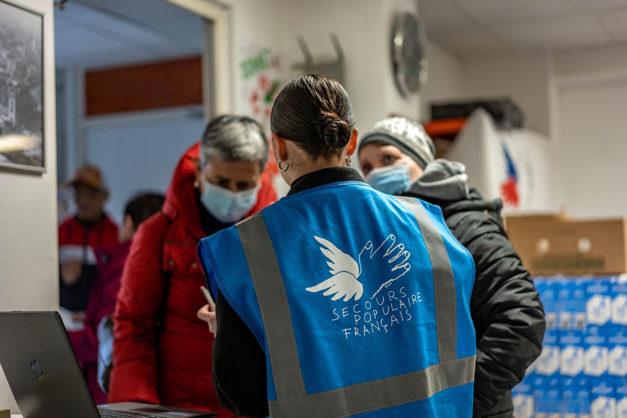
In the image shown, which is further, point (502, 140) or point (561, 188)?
point (561, 188)

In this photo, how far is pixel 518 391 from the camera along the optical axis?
8.55 feet

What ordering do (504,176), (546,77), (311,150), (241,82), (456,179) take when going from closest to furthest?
(311,150) < (456,179) < (241,82) < (504,176) < (546,77)

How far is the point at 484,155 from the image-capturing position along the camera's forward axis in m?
4.43

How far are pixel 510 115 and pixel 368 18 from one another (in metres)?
1.57

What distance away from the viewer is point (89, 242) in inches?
150

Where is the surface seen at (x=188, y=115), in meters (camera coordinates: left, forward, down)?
(1.14, 5.91, -0.85)

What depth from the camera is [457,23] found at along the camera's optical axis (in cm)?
512

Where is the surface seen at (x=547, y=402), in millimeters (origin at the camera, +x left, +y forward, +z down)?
(-931, 2576, 769)

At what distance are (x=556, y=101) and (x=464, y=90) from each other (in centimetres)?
88

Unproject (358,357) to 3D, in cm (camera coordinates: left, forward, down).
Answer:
(-8, 109, 25)

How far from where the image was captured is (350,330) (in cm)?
109

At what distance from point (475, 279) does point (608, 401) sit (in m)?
1.37

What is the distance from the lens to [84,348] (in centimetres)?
282

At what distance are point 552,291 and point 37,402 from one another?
1955mm

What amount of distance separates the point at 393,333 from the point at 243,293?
0.27 meters

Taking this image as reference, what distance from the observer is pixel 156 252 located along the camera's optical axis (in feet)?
5.99

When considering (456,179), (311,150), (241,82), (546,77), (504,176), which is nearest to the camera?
(311,150)

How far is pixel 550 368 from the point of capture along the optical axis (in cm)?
257

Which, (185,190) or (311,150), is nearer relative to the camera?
(311,150)

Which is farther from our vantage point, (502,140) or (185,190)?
(502,140)

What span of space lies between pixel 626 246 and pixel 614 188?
11.5 feet

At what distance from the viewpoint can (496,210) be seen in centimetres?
172
